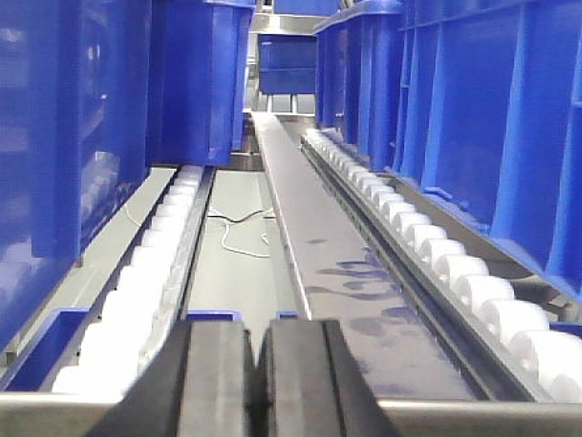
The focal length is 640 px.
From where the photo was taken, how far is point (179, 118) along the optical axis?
0.622 m

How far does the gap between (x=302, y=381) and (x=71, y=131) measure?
0.694 ft

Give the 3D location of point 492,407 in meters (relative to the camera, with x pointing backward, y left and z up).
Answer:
(-0.181, -0.053, -0.050)

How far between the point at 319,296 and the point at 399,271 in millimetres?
122

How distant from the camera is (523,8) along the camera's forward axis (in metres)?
0.341

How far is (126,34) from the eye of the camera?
380mm

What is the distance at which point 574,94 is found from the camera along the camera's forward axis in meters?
0.284

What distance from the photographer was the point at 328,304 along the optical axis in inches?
11.16

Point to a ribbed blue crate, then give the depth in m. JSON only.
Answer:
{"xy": [547, 115], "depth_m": 0.324}

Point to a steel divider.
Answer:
(325, 247)

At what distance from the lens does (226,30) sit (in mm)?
619

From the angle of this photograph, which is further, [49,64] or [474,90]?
[474,90]

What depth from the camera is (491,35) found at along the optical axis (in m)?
0.397

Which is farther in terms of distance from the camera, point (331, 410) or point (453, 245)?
point (453, 245)

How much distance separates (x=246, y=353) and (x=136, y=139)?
37.7 centimetres

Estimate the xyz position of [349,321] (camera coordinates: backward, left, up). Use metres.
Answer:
(-0.269, -0.024, -0.042)

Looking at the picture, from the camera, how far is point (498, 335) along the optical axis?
29.7cm

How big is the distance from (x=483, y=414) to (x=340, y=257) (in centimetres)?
15.9
